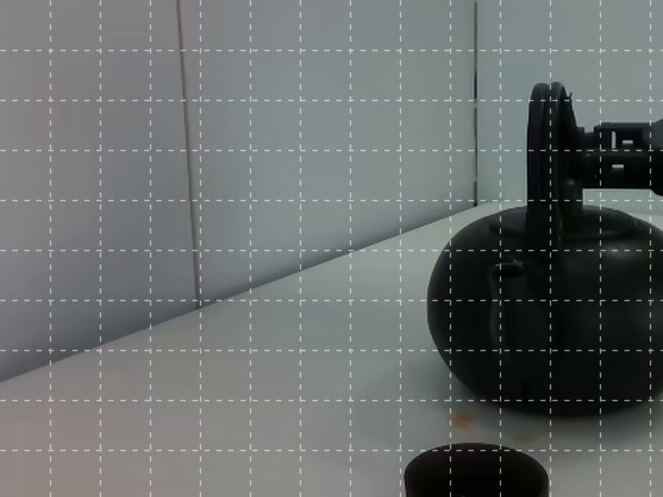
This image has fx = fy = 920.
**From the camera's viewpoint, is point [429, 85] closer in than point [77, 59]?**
no

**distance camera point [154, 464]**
The camera is 16.6 inches from point [154, 464].

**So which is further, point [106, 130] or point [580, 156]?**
Point [106, 130], by depth.

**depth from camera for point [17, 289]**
The camera is 21.2 inches from point [17, 289].

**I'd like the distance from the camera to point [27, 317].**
Looks like 21.6 inches.

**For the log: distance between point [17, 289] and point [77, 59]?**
That's roughly 5.4 inches.

